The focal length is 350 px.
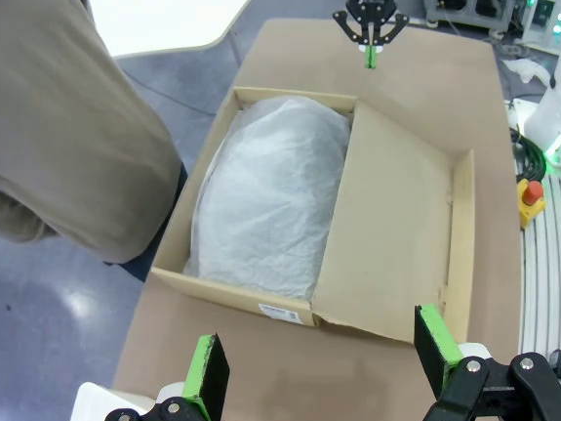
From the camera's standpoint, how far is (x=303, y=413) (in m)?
0.435

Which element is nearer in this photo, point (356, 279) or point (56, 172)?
point (356, 279)

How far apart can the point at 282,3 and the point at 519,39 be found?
1.778 meters

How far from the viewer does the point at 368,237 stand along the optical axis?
43.9 cm

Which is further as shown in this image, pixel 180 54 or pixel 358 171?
pixel 180 54

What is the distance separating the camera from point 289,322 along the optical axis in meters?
0.497

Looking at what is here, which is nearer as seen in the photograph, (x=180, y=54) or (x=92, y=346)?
(x=92, y=346)

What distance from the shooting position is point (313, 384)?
45.3 cm

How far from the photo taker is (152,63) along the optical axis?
2.300 meters

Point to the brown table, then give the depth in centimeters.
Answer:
(269, 395), 45.4 centimeters

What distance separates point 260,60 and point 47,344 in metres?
1.774

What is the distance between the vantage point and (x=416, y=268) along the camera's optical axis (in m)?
0.462

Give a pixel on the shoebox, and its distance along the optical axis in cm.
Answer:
[232, 293], 40.8 cm

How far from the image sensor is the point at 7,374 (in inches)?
57.58

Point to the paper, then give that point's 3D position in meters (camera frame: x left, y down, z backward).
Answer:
(269,199), at (0.014, -0.014, -0.477)

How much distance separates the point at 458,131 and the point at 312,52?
1.240ft

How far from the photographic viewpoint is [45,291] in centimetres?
166.9

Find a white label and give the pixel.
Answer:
(277,313)

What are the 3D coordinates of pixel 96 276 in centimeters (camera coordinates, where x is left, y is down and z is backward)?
(96.3, 34.2, -166.0)

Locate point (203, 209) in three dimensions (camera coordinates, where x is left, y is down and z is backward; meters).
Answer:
(0.108, -0.001, -0.491)

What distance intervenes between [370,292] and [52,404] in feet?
6.031
